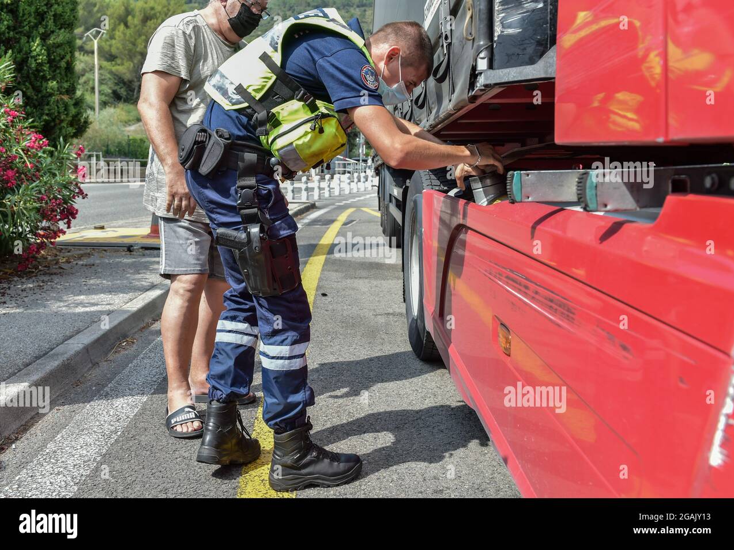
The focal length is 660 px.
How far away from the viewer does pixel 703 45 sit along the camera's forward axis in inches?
42.0

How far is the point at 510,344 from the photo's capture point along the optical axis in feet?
6.17

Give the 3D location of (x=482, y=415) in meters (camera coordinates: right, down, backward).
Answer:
(0.39, 0.48, -2.25)

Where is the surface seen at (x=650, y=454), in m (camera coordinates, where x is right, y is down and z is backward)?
(0.48, 0.31, -1.13)

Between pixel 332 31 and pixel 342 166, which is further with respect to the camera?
pixel 342 166

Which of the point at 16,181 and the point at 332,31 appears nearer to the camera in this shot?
the point at 332,31

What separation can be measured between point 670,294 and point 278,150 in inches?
62.3

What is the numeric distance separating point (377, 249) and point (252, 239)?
688 cm

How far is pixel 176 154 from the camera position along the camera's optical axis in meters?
2.97

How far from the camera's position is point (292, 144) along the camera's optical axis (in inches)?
91.2

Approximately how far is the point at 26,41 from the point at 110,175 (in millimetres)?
30861

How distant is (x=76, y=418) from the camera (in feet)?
10.4

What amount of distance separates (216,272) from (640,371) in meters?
2.48

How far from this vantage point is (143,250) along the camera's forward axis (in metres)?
7.71

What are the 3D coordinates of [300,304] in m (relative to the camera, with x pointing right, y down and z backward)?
(-0.25, 0.11, -2.50)

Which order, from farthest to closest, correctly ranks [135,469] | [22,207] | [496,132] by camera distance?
[22,207] → [496,132] → [135,469]

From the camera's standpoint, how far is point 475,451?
9.33ft

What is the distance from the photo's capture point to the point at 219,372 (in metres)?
2.69

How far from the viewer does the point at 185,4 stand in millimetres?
66880

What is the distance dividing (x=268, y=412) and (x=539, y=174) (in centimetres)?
142

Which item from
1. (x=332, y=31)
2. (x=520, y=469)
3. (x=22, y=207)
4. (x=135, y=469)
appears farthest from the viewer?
(x=22, y=207)

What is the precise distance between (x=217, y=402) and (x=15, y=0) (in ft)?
32.0

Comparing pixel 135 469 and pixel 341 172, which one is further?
pixel 341 172
